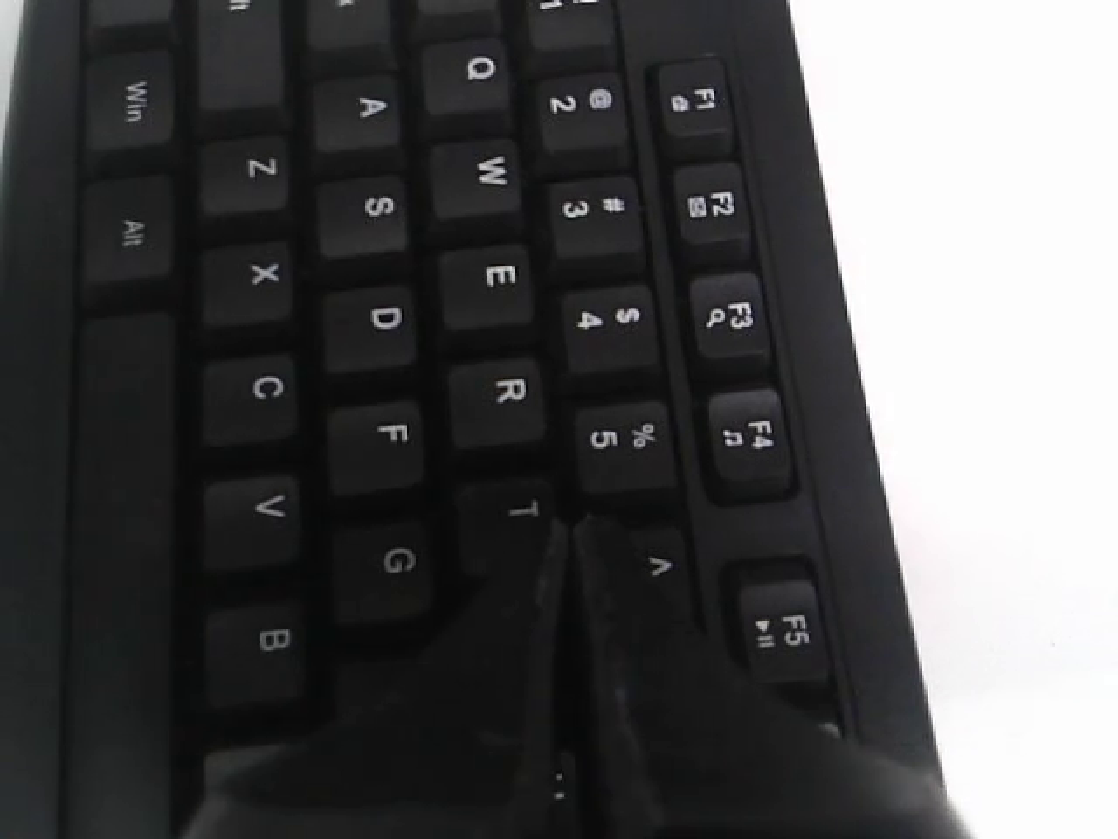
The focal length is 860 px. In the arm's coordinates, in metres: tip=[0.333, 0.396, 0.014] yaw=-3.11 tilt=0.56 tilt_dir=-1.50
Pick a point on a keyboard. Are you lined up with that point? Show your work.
Keyboard: at (381, 287)
Going straight down, the gripper lands at: (568, 625)
Offset right in the image ≈ -0.030 m
Offset up in the image ≈ 0.051 m
Image right, in the arm's axes = (cos(yaw), sin(yaw)) = (cos(-3.11), sin(-3.11)) = (-1.000, -0.032)
Image up, in the arm's axes = (-sin(yaw), cos(yaw)) = (0.032, -1.000)
Move = offset right · image right + offset up · image up = -0.030 · (-1.000, -0.032) + 0.051 · (0.032, -1.000) = (0.032, -0.050) m
Target = tip + move = (0.333, 0.396) + (0.032, -0.050) = (0.365, 0.346) m
Distance to move = √(0.032² + (-0.050)²) = 0.059 m
Lined up (within 0.02 m)? 0.059 ≥ 0.02, so no
